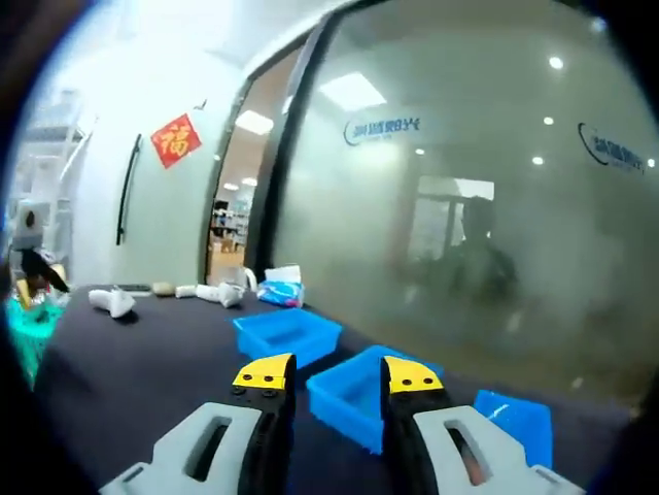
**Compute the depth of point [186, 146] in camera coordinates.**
1.166 m.

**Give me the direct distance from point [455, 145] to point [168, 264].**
1.780 m.

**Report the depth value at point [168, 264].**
1.252 m.

